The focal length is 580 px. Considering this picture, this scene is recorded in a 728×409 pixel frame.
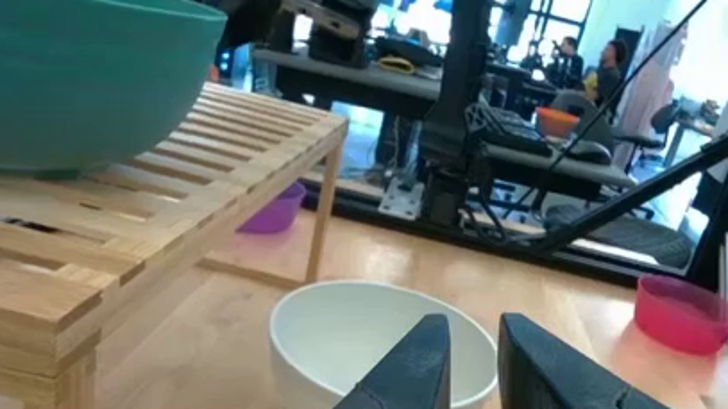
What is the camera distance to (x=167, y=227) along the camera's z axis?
222mm

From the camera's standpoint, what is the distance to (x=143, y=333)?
446 mm

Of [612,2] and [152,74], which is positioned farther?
[612,2]

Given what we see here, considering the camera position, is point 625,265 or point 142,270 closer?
point 142,270

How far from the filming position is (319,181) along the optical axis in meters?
0.872

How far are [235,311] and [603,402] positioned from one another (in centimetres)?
45.6

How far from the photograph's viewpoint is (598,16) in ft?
14.526

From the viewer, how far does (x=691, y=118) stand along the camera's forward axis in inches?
167.59

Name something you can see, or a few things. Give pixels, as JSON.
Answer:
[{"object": "white bowl", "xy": [376, 342]}]

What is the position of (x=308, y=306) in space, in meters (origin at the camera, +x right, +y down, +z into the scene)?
(-0.037, 0.070, 0.401)

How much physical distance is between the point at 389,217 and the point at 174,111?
53.4cm

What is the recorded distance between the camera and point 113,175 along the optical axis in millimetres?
262

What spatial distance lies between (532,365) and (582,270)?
722 millimetres

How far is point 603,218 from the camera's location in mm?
744

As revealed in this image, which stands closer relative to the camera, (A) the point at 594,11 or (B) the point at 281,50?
(B) the point at 281,50

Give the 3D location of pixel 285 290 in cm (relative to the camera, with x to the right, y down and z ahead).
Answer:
(-7.2, 8.1, 54.9)

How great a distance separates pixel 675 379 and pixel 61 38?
557 mm

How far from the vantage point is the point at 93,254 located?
0.626 feet
